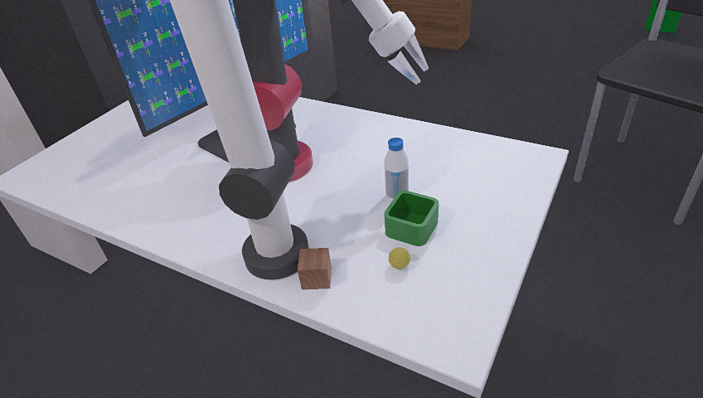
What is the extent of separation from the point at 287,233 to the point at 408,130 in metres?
0.51

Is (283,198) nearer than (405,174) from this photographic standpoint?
Yes

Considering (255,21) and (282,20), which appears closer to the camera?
(255,21)

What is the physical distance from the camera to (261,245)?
0.89 meters

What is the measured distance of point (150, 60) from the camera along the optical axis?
1.03 metres

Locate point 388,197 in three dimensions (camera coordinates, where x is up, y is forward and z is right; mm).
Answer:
(3, 1051, 78)

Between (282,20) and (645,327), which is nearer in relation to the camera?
(282,20)

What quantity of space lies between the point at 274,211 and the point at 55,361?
1.15 metres

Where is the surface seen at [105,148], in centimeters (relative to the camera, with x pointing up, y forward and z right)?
(13.3, 132.0, -65.0)

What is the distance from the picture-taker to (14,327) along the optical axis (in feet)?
5.44

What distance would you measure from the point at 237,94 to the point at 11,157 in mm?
1197

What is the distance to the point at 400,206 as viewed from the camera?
1.01 metres

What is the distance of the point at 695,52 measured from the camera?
1.80m

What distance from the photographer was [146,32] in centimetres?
100.0

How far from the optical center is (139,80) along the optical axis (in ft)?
3.37

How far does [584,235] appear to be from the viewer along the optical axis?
1.78 meters

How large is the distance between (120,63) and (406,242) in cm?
66.2
